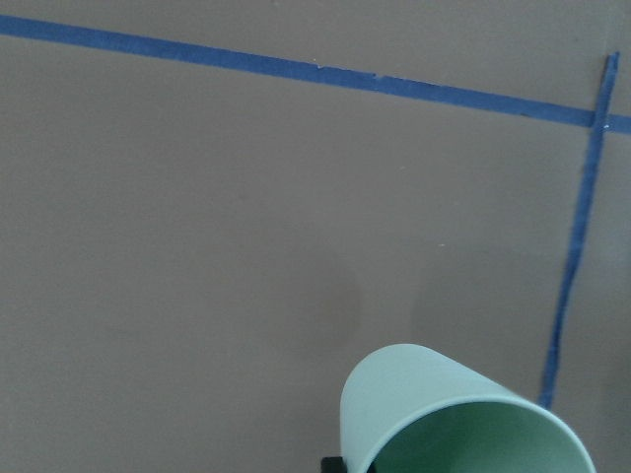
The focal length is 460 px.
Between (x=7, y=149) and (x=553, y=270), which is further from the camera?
(x=553, y=270)

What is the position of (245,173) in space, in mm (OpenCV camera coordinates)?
(-38, -35, 245)

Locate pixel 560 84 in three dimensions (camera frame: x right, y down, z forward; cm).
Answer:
(13.8, -8.8, 25.8)

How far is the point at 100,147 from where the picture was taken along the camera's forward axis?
23.6 centimetres

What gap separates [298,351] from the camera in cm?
25.6

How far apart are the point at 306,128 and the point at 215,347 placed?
0.129 m

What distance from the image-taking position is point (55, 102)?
0.232m

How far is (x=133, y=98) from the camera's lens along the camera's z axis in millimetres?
236

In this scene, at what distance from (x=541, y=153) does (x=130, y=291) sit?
0.787ft

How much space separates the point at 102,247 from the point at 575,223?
0.264 m

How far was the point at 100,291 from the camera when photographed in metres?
0.242

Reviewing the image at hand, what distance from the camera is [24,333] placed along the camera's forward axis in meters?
0.240

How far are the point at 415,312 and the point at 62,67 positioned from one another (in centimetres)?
22.7

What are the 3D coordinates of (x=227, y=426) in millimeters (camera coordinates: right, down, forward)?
(-49, 104, 255)

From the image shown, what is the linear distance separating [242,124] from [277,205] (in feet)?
0.153

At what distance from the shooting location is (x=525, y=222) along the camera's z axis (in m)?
0.263

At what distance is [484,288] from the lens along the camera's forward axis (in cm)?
26.3

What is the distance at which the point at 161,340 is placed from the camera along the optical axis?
0.813 feet

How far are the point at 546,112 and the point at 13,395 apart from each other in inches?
12.98

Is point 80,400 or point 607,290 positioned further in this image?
point 607,290

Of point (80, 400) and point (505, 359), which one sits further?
point (505, 359)
